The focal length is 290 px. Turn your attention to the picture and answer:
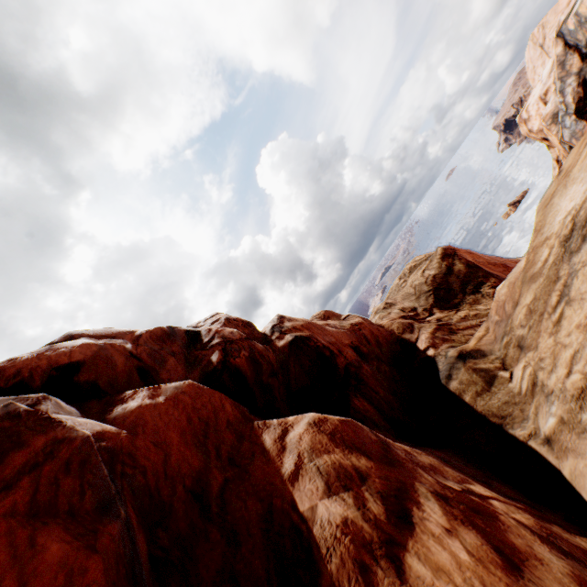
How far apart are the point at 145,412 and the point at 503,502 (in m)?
6.07

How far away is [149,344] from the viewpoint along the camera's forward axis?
8.55m

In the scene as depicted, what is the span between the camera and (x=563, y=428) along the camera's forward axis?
588 cm

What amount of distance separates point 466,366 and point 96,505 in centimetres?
1004

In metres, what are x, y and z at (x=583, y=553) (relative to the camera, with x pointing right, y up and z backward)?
(3.71, -3.32, -3.75)

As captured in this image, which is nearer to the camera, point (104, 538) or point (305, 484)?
point (104, 538)

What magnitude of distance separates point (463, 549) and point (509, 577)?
0.43m

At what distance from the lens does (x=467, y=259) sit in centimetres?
1698

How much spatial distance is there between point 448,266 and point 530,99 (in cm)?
2765

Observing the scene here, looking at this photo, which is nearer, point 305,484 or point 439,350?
point 305,484

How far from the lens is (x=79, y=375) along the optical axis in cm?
612

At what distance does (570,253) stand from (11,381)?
11785 millimetres

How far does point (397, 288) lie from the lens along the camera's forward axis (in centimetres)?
2306

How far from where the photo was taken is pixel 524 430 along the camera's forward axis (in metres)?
6.95

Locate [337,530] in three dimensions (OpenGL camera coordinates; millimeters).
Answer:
(543, -2894, -3582)

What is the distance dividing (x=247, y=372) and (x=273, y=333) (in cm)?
325

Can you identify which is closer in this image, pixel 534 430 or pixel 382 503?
pixel 382 503

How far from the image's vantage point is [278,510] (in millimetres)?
4207

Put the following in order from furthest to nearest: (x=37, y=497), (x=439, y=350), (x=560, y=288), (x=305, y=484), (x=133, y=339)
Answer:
(x=439, y=350)
(x=133, y=339)
(x=560, y=288)
(x=305, y=484)
(x=37, y=497)

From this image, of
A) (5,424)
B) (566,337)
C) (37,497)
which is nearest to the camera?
(37,497)

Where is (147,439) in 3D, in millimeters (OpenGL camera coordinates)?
(-2272, -2272, -4559)

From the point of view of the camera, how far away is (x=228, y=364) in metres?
8.73

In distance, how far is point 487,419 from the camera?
8031 millimetres
